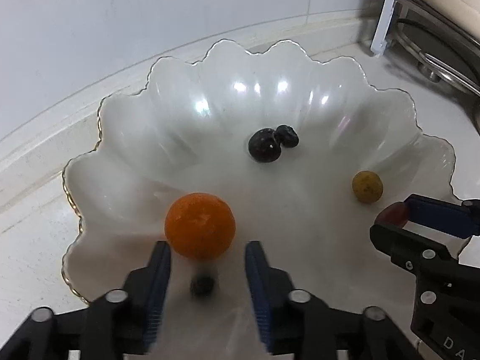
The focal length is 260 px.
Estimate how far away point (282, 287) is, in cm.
8.4
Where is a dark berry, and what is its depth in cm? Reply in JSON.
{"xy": [202, 285], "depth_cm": 15.8}
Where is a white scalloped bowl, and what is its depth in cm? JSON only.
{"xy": [174, 138], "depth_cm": 21.1}
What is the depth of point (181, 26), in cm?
21.0
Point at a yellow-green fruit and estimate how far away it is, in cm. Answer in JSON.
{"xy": [368, 187], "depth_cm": 17.3}
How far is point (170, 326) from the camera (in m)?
0.123
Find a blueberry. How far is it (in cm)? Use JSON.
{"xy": [263, 146], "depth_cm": 19.7}
